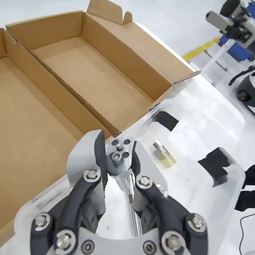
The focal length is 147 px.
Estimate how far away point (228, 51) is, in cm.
250.4
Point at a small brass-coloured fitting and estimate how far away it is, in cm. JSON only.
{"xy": [162, 158], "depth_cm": 32.0}
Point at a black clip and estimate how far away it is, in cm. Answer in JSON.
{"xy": [216, 164], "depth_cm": 27.8}
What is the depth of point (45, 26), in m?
0.324
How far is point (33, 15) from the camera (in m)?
1.332
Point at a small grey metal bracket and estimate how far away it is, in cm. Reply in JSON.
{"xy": [118, 158], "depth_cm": 12.0}
